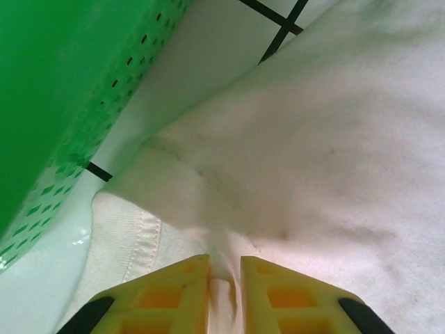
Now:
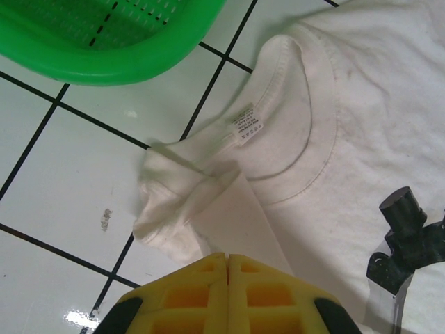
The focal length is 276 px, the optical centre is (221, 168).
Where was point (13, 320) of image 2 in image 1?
out of view
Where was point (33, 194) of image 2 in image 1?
out of view
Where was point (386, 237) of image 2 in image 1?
out of view
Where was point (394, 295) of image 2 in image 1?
out of view
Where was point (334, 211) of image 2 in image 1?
out of view
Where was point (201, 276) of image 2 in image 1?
on the gripper
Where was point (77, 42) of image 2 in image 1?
out of view
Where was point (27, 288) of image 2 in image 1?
out of view
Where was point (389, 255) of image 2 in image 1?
out of view
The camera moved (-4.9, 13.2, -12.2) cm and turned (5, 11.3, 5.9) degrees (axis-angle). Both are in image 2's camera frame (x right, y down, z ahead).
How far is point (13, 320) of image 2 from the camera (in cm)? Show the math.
Match in image 1: out of view, so can't triangulate
Depth by eye ≈ 19.6 cm
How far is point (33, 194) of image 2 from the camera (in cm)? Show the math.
Match in image 1: out of view, so can't triangulate
Depth by eye ≈ 20.4 cm
